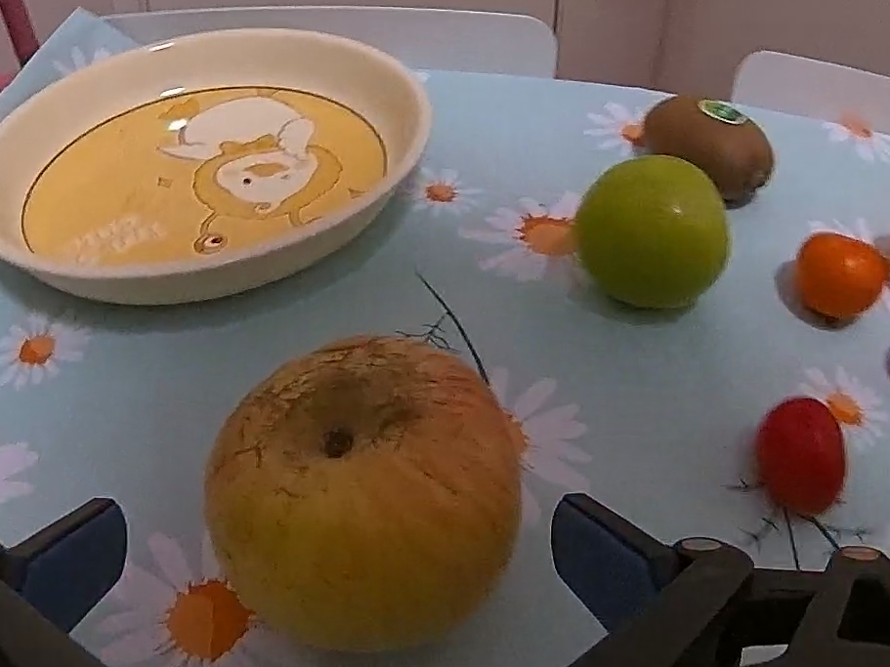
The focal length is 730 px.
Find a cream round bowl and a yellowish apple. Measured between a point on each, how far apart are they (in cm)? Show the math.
Cream round bowl: at (348, 71), depth ≈ 34.0 cm
Yellowish apple: at (363, 477), depth ≈ 13.7 cm
Difference in the image plane ≈ 15.7 cm
Depth difference = 34.0 − 13.7 = 20.3 cm
Distance = √(difference in the image plane² + depth difference²) = √(15.7² + 20.3²) = 25.7 cm
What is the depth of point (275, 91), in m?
0.361
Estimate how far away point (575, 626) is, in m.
0.171
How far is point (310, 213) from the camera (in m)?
0.288
